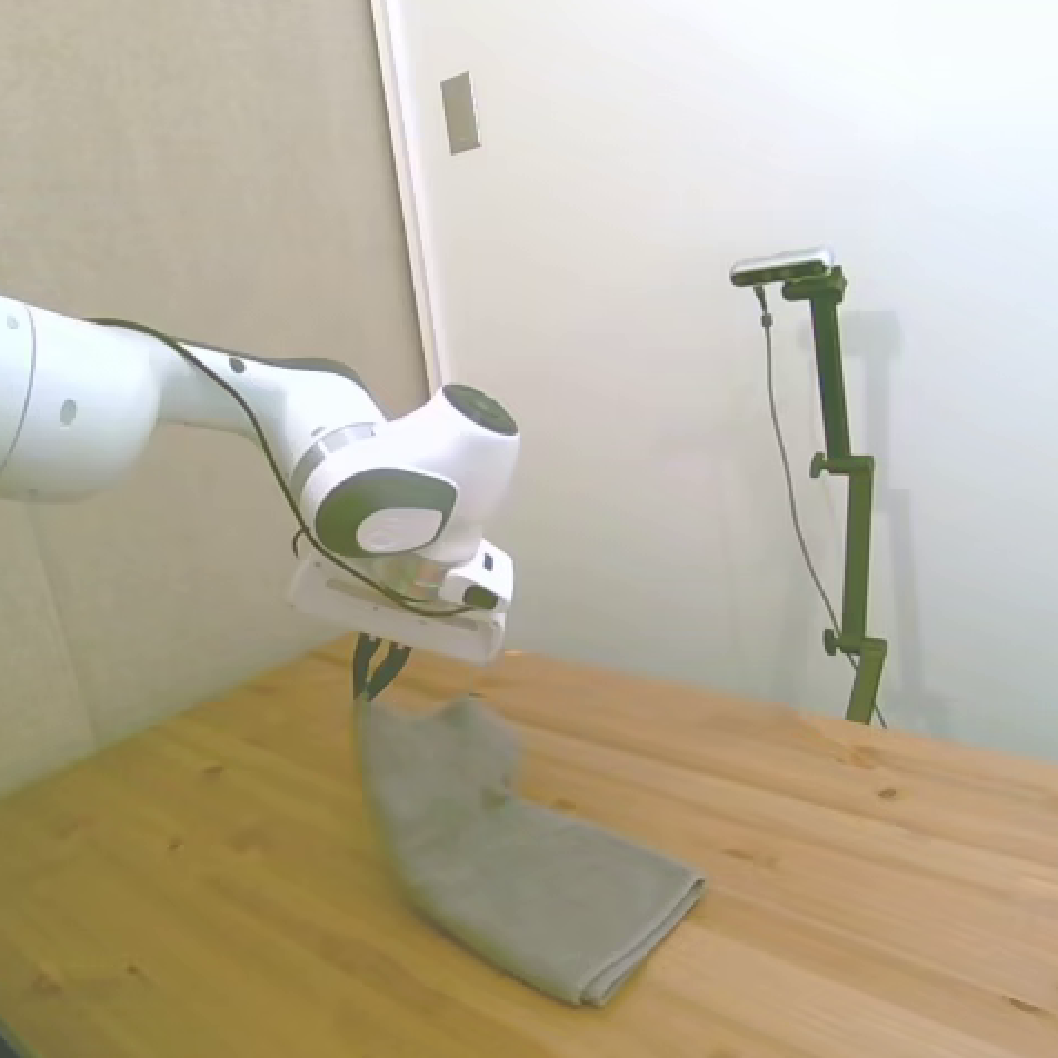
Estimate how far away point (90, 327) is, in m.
0.505
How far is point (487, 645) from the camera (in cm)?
80.9
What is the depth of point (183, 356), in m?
0.604
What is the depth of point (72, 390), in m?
0.466
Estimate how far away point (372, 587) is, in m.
0.781
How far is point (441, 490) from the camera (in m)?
0.660
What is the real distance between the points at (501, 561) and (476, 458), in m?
0.152
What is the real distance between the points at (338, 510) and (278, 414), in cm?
10.9
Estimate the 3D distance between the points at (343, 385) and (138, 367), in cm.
20.3
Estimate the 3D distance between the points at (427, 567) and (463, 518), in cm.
5.8
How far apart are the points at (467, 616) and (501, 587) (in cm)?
5.0
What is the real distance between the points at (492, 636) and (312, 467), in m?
0.251
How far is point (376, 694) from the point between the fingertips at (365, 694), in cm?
2.1
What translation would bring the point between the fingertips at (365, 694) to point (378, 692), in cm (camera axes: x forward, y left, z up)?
-1.8, -1.6, 0.6
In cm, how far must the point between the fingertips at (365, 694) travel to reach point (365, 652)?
6.9
